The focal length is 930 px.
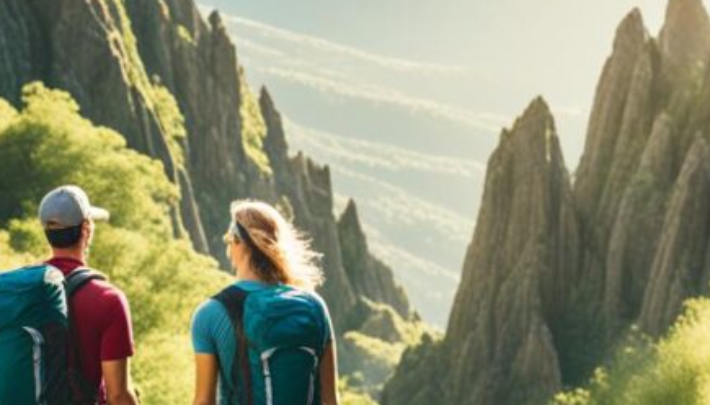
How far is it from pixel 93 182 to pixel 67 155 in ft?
4.54

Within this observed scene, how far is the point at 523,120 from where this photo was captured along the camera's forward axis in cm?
5616

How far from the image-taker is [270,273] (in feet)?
20.4

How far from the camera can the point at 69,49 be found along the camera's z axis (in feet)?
174

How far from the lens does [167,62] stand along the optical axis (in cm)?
7418

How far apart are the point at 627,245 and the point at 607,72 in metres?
11.1

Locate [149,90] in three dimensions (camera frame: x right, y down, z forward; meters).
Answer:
(-14.35, -7.82, 64.58)

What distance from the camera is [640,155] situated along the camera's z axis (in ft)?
166

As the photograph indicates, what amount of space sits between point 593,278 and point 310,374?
157 feet

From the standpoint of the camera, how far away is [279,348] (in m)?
5.98

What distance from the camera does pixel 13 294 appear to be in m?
5.92

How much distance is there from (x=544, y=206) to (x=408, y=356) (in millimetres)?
16505

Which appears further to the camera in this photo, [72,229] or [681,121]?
[681,121]

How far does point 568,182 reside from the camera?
55038 millimetres

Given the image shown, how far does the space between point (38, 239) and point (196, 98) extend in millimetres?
50939

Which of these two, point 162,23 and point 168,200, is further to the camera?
point 162,23

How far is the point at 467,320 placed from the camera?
56197 millimetres

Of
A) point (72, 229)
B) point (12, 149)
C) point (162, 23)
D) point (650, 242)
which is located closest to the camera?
point (72, 229)

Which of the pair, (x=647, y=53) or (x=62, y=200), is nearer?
(x=62, y=200)

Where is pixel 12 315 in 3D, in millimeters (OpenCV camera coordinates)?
(-2166, 714, 5886)

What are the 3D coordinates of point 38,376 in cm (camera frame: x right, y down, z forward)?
(-201, 110, 591)

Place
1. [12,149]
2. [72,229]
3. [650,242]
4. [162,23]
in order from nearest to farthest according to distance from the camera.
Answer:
[72,229] < [12,149] < [650,242] < [162,23]

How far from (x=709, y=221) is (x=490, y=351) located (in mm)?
15608
